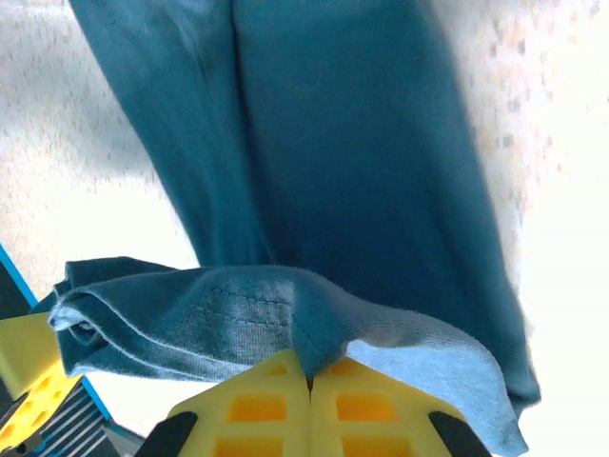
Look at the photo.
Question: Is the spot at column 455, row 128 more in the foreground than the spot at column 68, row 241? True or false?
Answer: true

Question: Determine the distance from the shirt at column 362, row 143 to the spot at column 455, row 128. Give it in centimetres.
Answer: roughly 3.8 cm

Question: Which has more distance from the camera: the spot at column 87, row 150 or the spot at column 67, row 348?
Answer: the spot at column 87, row 150

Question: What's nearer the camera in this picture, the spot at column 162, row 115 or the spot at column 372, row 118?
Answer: the spot at column 372, row 118

